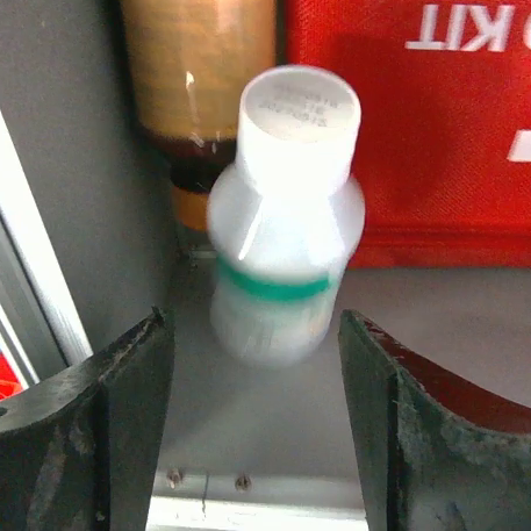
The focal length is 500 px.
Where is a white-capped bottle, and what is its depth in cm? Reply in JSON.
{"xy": [285, 199], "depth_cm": 12.3}
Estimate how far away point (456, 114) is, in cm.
15.9
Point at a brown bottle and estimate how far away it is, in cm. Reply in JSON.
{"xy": [200, 16], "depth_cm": 13.1}
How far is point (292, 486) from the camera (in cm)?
14.9
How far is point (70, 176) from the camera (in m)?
0.114
